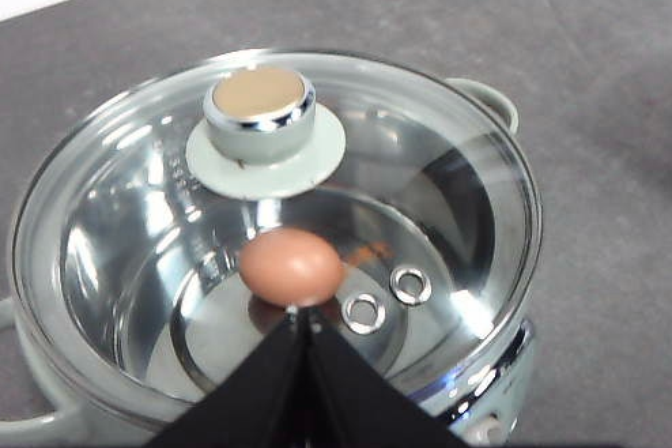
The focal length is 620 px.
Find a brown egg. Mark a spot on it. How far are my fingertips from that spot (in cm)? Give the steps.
Where the fingertips would meet: pixel (303, 328), depth: about 13.3 cm
Brown egg: pixel (290, 266), depth: about 29.4 cm
Ahead = object depth - fingertip depth = 29.4 - 13.3 = 16.1 cm
Right of the fingertips: about -0.6 cm
Down from the fingertips: about 0.3 cm
Total distance = sqrt(ahead^2 + right^2 + down^2) = sqrt(16.1^2 + (-0.6)^2 + 0.3^2) = 16.1 cm
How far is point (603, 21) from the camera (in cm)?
61.5
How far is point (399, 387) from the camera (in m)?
0.221
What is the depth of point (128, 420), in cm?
21.8
